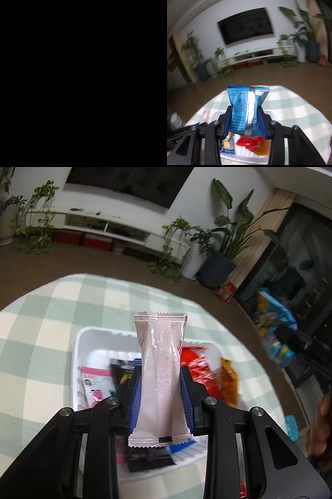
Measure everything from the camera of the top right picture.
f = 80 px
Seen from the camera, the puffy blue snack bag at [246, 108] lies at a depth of 0.10 metres.
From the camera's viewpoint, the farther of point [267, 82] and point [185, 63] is point [185, 63].
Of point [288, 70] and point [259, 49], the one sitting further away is point [259, 49].
